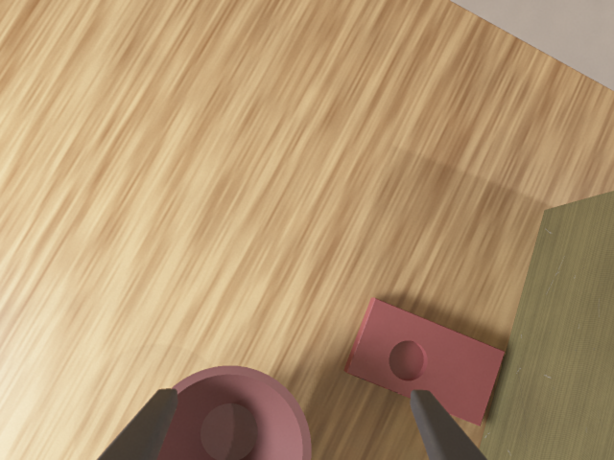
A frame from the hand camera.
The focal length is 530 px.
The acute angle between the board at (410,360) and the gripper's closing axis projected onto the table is 21 degrees.
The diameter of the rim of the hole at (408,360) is 2.3 cm.
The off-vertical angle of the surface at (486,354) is 90 degrees.
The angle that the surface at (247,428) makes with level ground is 0 degrees.
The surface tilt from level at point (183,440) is 60 degrees.
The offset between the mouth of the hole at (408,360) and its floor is 0.6 cm.
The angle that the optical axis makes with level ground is 81 degrees.
